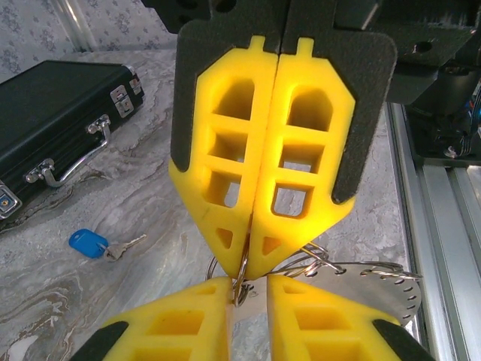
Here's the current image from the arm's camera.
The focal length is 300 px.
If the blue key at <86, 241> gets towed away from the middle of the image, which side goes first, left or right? left
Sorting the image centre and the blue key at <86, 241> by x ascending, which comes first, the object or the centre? the object
